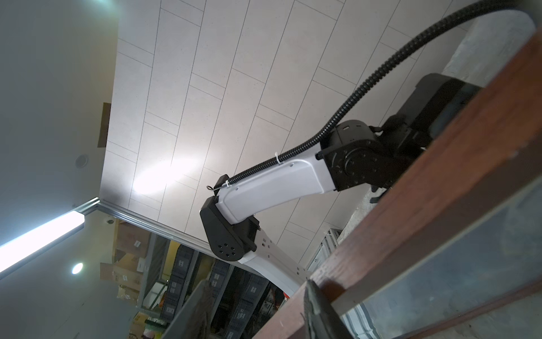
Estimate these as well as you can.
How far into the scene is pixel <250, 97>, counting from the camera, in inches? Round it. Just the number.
23

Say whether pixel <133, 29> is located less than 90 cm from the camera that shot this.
Yes

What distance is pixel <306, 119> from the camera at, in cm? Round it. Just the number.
60

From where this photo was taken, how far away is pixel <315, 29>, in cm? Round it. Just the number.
52

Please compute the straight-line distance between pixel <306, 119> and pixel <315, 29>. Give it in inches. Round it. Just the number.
9

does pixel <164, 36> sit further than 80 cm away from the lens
No

